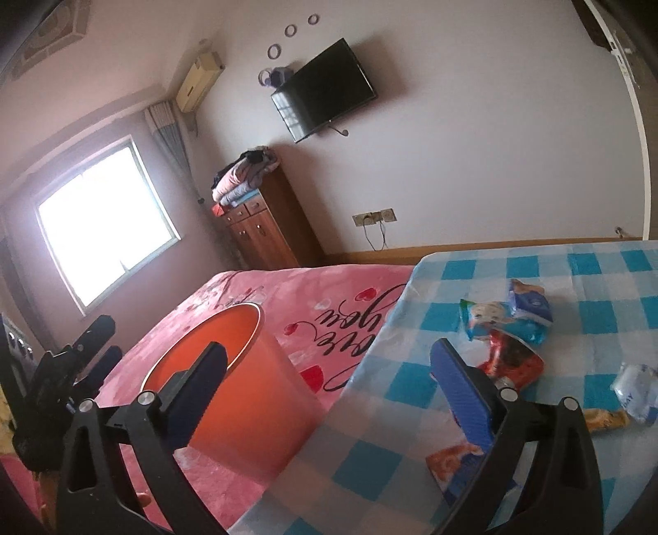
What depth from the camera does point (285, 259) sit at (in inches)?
84.29

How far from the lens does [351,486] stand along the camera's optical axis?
0.584 ft

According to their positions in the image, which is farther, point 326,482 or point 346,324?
point 346,324

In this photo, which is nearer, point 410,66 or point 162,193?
point 410,66

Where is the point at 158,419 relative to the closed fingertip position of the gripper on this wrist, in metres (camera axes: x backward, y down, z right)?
(0.074, 0.010, -0.056)

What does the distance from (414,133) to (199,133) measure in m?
2.40

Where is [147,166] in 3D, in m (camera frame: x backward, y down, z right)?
(-1.987, -1.116, -1.947)

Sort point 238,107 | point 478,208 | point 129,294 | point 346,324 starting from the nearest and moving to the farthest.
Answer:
point 346,324, point 478,208, point 238,107, point 129,294

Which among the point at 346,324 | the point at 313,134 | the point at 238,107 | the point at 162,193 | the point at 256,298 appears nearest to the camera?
the point at 346,324

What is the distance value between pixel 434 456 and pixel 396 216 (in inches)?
61.88

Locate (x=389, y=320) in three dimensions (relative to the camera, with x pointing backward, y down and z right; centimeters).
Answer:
(-36.9, 7.2, 8.6)

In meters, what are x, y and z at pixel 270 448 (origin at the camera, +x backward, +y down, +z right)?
(-0.227, 0.196, -0.068)

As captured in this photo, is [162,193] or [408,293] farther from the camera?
[162,193]

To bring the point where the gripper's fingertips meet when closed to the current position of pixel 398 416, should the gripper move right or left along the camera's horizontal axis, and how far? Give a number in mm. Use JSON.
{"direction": "right", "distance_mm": 69}

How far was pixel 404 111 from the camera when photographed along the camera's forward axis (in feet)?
3.71

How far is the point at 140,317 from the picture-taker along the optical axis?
1.99 m

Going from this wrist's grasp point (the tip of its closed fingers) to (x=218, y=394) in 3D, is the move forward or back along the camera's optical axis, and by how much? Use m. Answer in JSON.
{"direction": "forward", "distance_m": 0.060}

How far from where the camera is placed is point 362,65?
106.3 centimetres

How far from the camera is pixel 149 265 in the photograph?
81.90 inches

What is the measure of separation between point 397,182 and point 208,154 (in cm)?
218.0

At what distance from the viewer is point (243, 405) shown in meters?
0.21

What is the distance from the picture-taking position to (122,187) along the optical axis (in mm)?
1894

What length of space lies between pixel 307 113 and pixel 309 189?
643mm

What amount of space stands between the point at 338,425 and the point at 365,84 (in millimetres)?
1423

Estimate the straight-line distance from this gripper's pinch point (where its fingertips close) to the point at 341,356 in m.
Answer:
0.40

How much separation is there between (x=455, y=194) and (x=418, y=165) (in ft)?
0.89

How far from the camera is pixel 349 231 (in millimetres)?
1936
